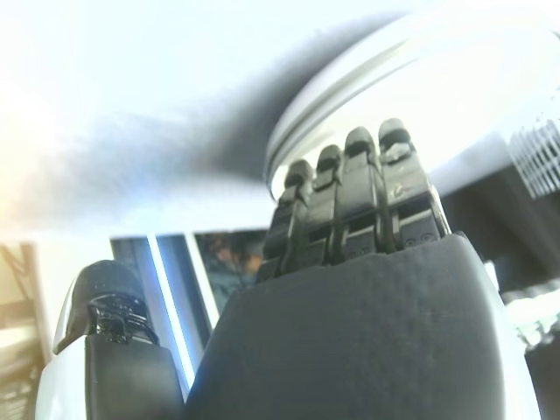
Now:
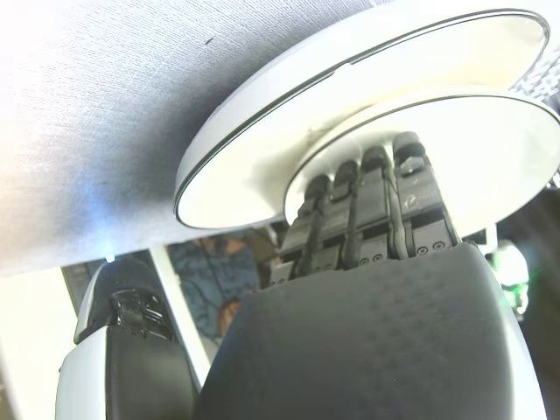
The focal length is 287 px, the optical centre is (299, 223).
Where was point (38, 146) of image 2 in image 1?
[161, 94]
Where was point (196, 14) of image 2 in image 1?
out of view
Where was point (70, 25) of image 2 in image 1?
out of view
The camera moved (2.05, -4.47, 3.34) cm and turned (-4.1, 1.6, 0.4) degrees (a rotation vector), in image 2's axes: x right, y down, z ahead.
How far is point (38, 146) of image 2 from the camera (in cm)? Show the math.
Same point in image 1: (161, 94)
Lens distortion: small
With the camera's turn undone = (161, 94) rotated by (4.1, -1.6, -0.4) degrees = (145, 67)
Shift in x = 145 - 38 = 107 px
Pixels from centre = 145 - 299 = -154 px
Depth = (focal length * move right - pixels from centre * move ahead) / shift = (287 * 2.05 - (-154) * 3.34) / 107 = (588.35 - (-514.36)) / 107 = 1102.71 / 107 = 10.3 cm
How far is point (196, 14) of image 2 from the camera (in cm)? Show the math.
Same point in image 1: out of view, so can't triangulate
Depth by eye: about 7.9 cm
